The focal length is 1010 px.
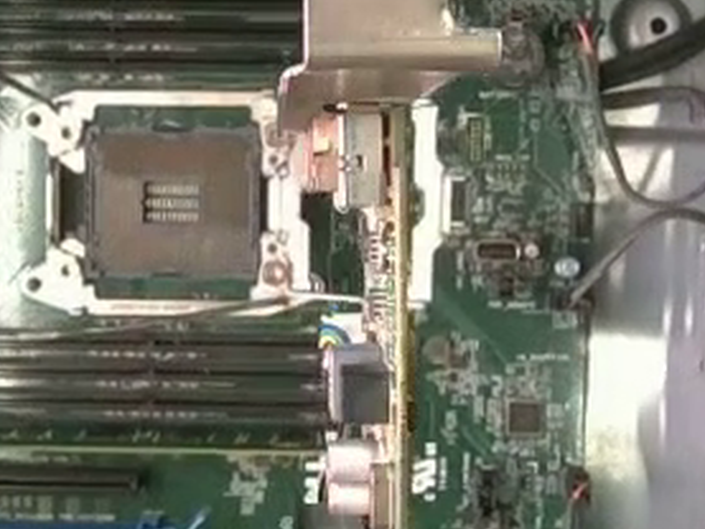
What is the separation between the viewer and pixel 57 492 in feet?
1.10

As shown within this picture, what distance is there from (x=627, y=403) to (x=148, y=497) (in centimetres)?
17.3

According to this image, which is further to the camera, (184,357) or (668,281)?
(668,281)

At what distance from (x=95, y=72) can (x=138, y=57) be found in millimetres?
15

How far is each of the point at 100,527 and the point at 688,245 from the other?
0.23 metres

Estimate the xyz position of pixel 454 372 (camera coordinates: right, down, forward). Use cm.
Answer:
(3.4, 3.7, 34.5)

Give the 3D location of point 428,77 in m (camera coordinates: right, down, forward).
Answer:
(0.010, -0.025, 0.137)

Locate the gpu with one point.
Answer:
(372, 433)

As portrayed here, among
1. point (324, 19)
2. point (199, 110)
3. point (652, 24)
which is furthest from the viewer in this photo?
point (652, 24)

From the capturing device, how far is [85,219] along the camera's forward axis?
13.20 inches

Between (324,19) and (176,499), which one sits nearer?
(324,19)

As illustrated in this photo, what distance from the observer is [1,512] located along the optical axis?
1.111 ft

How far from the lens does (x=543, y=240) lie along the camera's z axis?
346 mm

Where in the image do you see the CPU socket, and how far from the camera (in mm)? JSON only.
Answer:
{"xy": [166, 202], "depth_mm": 336}

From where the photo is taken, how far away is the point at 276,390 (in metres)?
0.34

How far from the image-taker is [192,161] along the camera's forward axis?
33.6cm

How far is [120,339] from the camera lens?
336 millimetres

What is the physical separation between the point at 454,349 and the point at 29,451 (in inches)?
5.88

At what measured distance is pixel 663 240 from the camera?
0.36m
